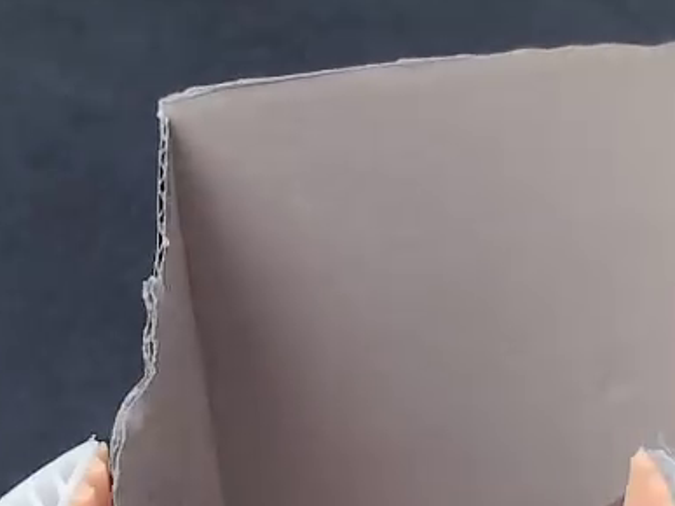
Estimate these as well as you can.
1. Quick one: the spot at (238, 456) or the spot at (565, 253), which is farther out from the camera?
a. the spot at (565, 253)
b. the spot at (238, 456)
a
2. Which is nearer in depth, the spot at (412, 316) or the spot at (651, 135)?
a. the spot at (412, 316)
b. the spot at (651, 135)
a
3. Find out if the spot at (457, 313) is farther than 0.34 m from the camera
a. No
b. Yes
a
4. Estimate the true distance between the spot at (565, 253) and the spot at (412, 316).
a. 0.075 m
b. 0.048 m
b
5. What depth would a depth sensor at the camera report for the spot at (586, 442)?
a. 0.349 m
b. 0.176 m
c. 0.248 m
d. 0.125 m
c
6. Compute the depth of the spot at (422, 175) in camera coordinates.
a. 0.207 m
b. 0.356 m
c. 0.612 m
a
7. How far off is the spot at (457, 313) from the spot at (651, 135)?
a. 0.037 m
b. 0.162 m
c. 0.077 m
c
